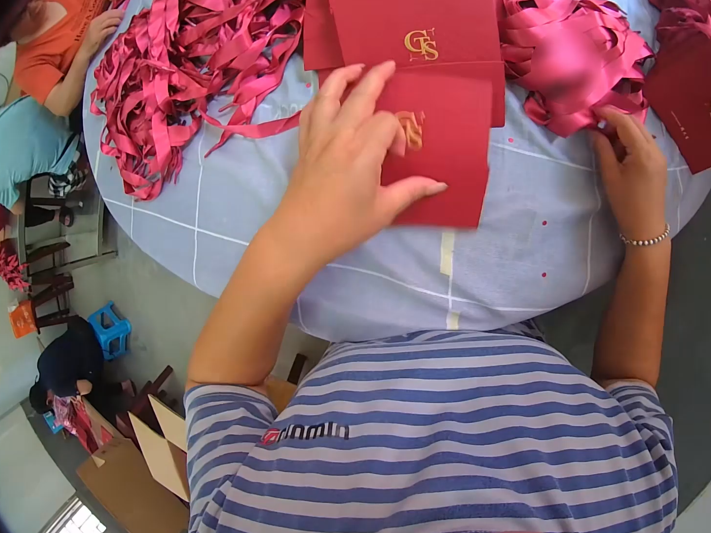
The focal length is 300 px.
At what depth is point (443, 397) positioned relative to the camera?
0.634 feet

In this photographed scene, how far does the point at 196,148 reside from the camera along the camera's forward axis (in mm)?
315

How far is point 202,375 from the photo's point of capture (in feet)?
0.81

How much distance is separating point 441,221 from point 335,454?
20.3 centimetres

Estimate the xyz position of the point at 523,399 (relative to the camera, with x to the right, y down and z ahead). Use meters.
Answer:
(0.117, 0.095, 0.173)

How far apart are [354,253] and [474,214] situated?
0.396ft

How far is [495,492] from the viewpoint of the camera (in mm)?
116

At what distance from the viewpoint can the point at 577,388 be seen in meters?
0.17

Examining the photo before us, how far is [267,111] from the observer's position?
0.29 m

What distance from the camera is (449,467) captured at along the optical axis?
0.14 meters

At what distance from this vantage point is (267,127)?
0.28 meters

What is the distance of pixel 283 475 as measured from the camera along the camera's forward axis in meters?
0.15

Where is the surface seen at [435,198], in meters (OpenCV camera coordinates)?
(0.065, -0.056, 0.236)

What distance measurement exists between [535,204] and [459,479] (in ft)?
0.81

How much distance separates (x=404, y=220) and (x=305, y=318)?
15.4 cm

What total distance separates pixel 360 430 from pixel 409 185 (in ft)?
0.59

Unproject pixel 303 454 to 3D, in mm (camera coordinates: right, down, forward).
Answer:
(-38, 123, 169)
